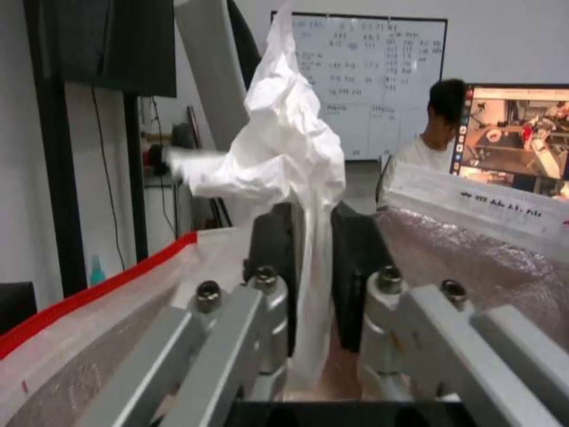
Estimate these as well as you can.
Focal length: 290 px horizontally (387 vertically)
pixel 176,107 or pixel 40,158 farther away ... pixel 176,107
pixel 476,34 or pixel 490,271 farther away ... pixel 476,34
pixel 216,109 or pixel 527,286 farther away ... pixel 216,109
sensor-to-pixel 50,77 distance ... 64.0 centimeters
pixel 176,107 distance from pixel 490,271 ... 264.3 centimeters
